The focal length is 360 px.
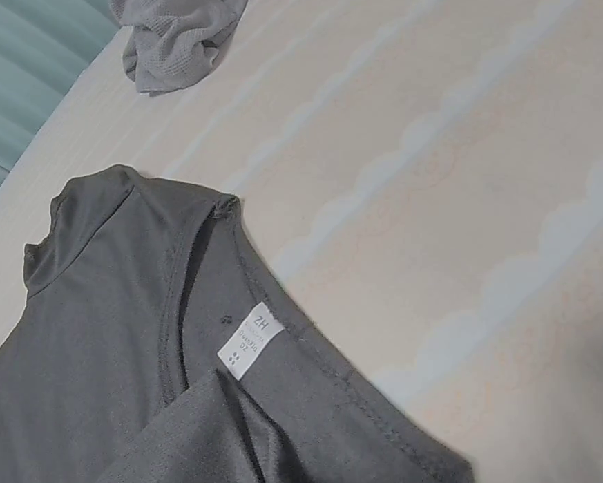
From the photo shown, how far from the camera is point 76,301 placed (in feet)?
0.79

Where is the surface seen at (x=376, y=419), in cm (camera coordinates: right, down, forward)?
(2.8, 5.6, 11.3)

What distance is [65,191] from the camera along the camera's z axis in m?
0.37

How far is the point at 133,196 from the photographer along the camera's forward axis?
0.892 feet

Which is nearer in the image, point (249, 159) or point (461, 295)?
point (461, 295)

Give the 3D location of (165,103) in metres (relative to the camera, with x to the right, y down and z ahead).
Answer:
(-0.132, -0.150, 0.361)

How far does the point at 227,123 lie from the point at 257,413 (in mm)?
210

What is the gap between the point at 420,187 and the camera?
160mm

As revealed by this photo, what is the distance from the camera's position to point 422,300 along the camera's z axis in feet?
0.44

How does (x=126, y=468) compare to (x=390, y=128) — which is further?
(x=390, y=128)

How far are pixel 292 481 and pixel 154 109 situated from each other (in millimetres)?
382

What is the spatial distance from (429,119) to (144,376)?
0.19m

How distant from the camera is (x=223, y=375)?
141mm

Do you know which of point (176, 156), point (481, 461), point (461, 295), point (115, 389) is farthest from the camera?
point (176, 156)

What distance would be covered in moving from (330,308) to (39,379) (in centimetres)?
23.8

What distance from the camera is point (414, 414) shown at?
111 millimetres

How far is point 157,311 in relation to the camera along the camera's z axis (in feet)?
0.61

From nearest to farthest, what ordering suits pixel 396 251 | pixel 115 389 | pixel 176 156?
pixel 396 251 < pixel 115 389 < pixel 176 156

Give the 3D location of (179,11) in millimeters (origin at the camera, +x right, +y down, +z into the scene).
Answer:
(-99, -232, 325)

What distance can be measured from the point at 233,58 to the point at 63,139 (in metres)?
0.50

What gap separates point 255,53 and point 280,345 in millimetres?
263

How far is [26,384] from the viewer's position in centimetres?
22.0
